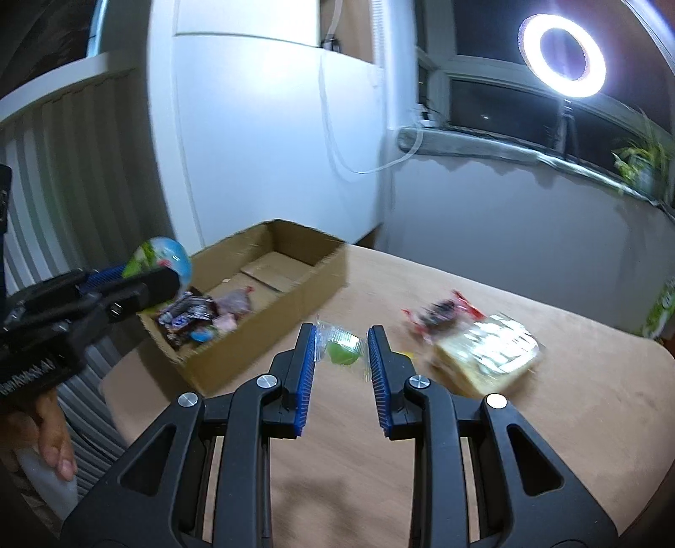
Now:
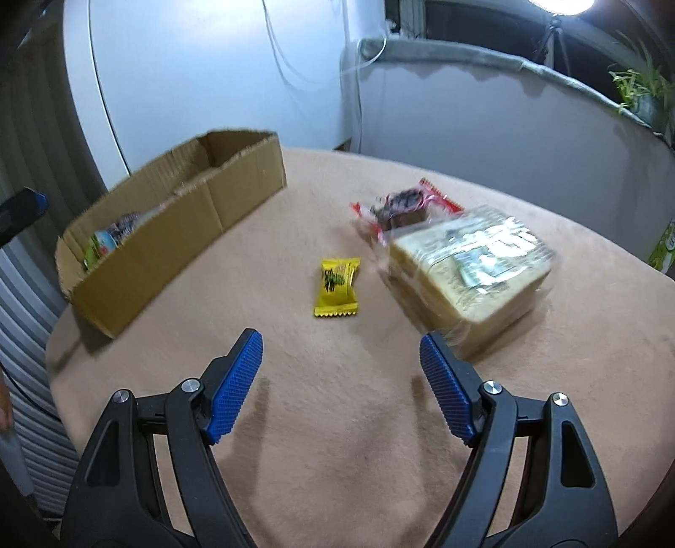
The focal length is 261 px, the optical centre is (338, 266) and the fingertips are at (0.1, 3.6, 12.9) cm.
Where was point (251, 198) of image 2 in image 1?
[323, 295]
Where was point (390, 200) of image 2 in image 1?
[433, 309]
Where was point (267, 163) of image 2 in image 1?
[339, 268]
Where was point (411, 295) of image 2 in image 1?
[447, 379]
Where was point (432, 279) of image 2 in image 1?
[462, 369]
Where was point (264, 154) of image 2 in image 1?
[339, 261]
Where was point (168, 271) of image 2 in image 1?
[257, 350]
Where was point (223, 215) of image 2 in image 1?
[304, 309]
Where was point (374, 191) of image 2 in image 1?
[417, 295]
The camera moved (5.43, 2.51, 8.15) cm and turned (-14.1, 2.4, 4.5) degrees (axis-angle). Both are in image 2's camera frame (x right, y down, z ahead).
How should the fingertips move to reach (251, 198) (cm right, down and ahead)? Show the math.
Match in image 1: (323, 295)
Lens distortion: too large to triangulate
Estimated depth: about 24.3 cm
Right of the camera: about -8.7 cm
Down from the camera: about -6.7 cm
Offset = (right, down, depth) - fingertips = (-8.7, -6.7, 24.3) - (0.1, 3.6, 12.9) = (-8.8, -10.3, 11.4) cm
Between the fingers? no
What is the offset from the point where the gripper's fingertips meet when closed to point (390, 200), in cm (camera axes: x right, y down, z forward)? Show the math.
Match in image 1: (433, 309)
Lens distortion: too large to triangulate
Estimated depth: about 20.4 cm
Right of the camera: about 4.3 cm
Down from the camera: about -5.4 cm
Offset = (right, down, depth) - fingertips = (4.3, -5.4, 20.4) - (0.1, 3.6, 12.9) = (4.2, -9.0, 7.5) cm
Between the fingers? no
